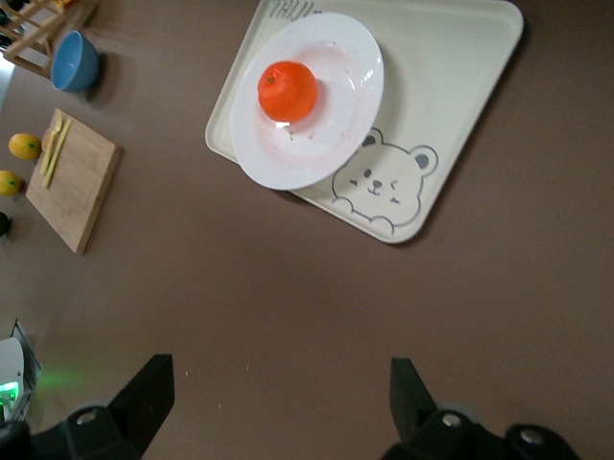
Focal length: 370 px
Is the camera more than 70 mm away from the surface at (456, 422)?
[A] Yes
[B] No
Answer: [A] Yes
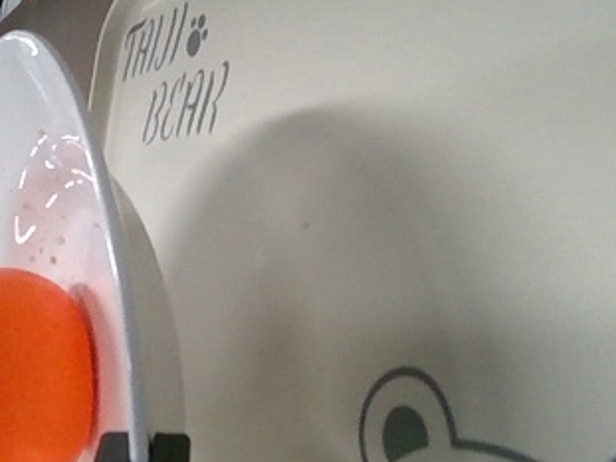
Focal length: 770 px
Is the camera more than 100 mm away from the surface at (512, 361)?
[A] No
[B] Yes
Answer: [B] Yes
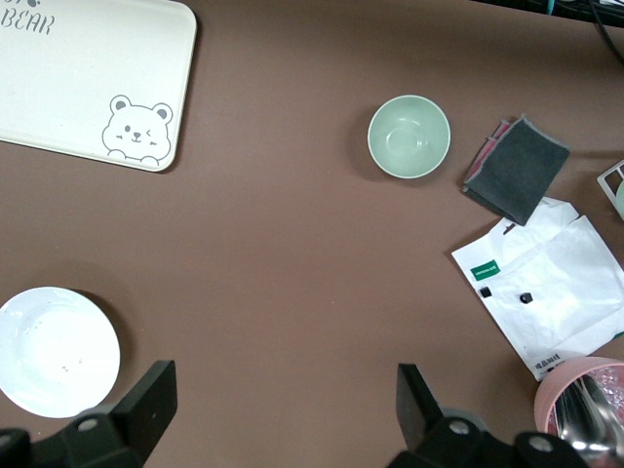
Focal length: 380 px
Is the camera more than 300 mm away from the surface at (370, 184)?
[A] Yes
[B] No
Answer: [A] Yes
